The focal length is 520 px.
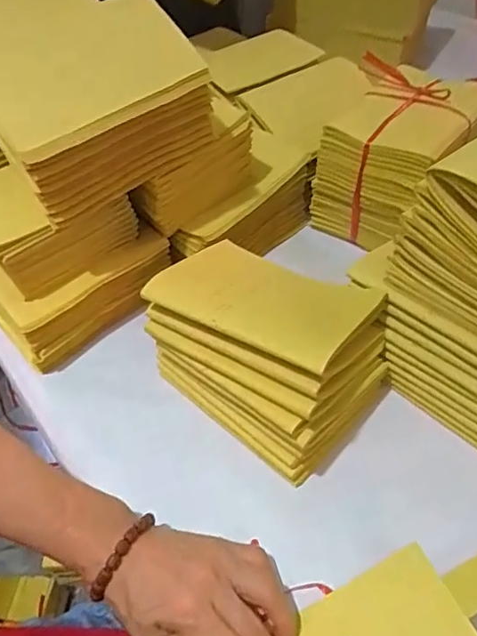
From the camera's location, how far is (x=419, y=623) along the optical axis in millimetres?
338

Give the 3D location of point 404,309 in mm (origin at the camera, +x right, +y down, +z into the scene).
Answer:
(132, -7, 419)

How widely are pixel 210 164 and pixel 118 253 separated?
0.402 feet

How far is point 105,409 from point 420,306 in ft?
0.978

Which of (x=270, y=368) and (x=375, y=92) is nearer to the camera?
(x=270, y=368)

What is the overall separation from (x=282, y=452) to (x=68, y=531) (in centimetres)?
15.6

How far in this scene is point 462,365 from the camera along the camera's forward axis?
1.309 ft

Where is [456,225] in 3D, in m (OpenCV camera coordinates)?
(0.143, -0.061, 0.343)

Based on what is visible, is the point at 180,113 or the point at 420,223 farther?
the point at 180,113

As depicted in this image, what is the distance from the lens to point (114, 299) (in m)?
0.506

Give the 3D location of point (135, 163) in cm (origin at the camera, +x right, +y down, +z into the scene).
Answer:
(-8.5, -12.8, 42.5)

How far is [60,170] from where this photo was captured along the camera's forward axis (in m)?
0.387

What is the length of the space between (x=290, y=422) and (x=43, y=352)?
0.808ft

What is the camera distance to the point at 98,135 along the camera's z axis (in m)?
0.383

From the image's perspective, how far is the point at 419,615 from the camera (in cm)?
34.0

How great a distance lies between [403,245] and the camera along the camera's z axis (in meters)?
0.384

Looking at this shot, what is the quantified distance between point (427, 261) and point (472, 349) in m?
0.073

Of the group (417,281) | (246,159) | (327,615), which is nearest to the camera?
(327,615)

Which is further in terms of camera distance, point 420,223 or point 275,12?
point 275,12

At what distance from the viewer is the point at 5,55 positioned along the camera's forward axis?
2.000ft

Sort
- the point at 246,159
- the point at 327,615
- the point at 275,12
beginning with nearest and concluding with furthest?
1. the point at 327,615
2. the point at 246,159
3. the point at 275,12

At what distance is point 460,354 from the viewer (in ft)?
1.299

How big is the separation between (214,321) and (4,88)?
51.5cm
